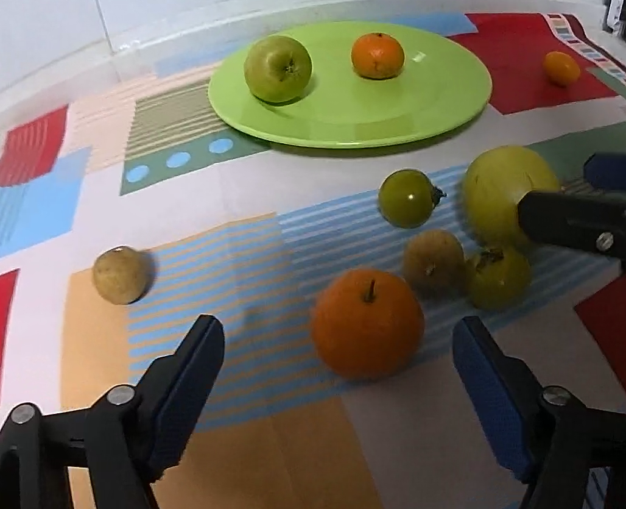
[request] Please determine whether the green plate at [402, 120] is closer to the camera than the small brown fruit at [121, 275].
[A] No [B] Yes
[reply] [A] No
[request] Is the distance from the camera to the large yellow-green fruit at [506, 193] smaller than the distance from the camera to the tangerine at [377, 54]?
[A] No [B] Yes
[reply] [B] Yes
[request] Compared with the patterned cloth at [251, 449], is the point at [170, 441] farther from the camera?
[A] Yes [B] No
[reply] [B] No
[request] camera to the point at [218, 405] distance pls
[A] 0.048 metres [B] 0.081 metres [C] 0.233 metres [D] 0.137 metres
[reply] [D] 0.137 metres
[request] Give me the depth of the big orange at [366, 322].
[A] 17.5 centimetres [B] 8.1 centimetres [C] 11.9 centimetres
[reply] [C] 11.9 centimetres
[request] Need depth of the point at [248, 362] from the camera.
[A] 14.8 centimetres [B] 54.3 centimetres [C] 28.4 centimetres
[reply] [A] 14.8 centimetres
